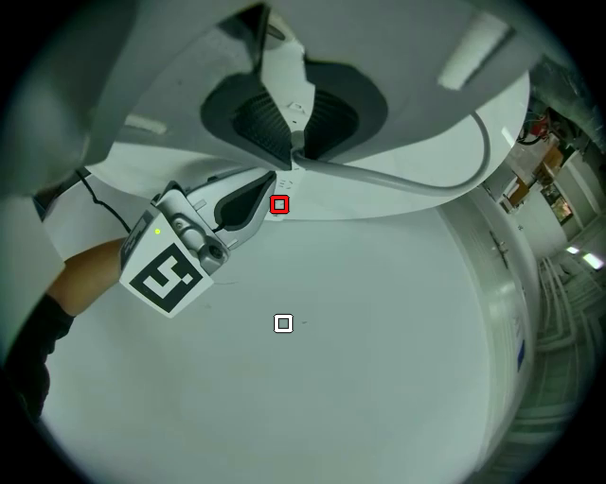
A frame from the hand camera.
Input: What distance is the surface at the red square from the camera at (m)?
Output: Its depth is about 0.286m.
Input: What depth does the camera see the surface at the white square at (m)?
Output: The depth is 0.259m.
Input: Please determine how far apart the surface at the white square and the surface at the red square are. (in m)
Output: Best guess: 0.241m.
